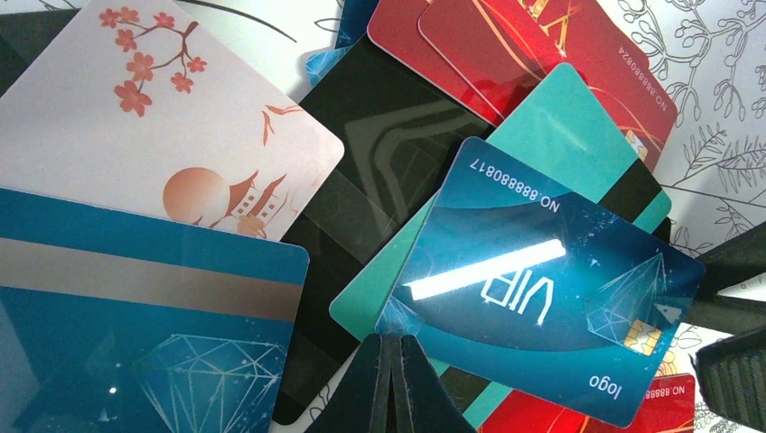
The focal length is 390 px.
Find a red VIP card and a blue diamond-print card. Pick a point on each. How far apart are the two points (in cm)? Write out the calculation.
Red VIP card: pixel (392, 29), depth ≈ 9.3 cm
Blue diamond-print card: pixel (541, 297), depth ≈ 10.2 cm
Offset in the image plane ≈ 7.7 cm
Depth offset = 10.2 − 9.3 = 0.9 cm
Distance = √(offset in the image plane² + depth offset²) = √(7.7² + 0.9²) = 7.8 cm
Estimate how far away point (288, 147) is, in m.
0.086
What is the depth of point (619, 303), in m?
0.108
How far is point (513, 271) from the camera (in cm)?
9.9
